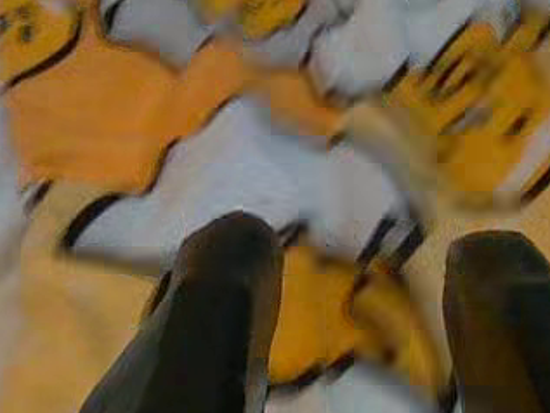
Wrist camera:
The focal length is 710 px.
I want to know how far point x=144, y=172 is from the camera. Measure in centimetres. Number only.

28.2

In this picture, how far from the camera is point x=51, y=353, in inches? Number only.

8.3

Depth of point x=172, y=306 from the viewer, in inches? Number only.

2.9

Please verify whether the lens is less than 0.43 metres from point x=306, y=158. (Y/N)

Y

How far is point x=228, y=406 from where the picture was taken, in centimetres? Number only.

6.2

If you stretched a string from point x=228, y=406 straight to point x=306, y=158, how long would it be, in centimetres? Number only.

22.3

